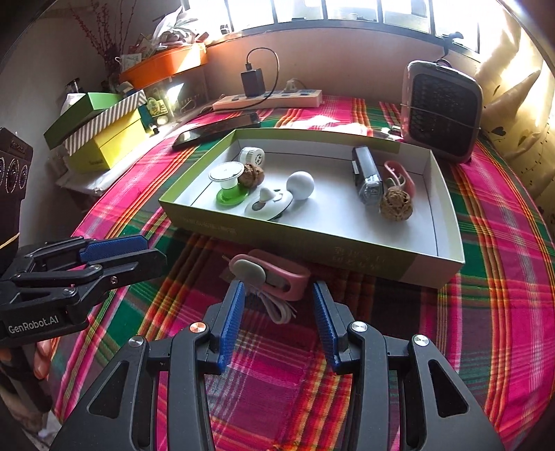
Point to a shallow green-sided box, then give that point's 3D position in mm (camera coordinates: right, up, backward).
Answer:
(311, 239), at (22, -4, -130)

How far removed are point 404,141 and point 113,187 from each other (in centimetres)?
49.1

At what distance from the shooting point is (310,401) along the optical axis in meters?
0.092

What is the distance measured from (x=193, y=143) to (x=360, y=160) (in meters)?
0.278

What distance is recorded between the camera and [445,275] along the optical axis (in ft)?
0.347

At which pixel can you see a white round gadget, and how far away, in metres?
(269, 206), 0.162 metres

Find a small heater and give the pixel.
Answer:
[440, 110]

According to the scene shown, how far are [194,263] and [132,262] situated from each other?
0.065 meters

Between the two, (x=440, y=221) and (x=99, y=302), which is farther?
(x=440, y=221)

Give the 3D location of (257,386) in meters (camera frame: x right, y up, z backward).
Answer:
(-0.010, -0.091, -0.102)

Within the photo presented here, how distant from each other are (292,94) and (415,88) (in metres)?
0.278

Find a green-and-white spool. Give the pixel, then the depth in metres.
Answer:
(228, 187), 0.194 metres

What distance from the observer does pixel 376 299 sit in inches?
5.01

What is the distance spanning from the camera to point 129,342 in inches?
2.42

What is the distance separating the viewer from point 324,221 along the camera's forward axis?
17.6 centimetres

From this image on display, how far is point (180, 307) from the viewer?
143 mm

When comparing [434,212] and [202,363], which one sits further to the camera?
[434,212]

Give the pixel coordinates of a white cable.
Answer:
(278, 308)

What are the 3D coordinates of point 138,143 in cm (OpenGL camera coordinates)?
(-35.1, 22.9, -43.0)

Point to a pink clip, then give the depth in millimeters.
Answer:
(403, 173), 182 millimeters

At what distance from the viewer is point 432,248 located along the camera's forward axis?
14.0 centimetres

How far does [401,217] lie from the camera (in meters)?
0.149

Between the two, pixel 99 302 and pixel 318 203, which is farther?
pixel 318 203
